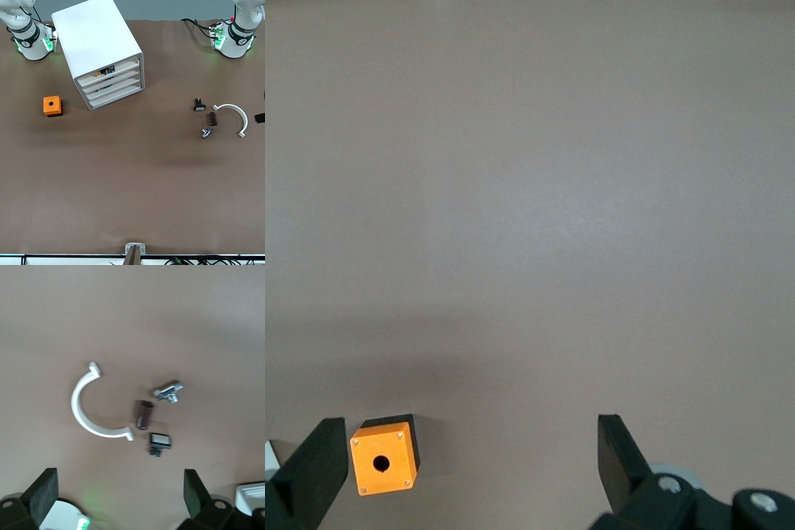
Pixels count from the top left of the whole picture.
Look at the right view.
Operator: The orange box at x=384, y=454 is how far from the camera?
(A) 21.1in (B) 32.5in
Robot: A
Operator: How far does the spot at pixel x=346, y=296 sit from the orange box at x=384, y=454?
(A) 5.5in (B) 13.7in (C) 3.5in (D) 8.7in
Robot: D
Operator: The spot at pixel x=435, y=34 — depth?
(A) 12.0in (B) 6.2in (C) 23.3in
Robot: C
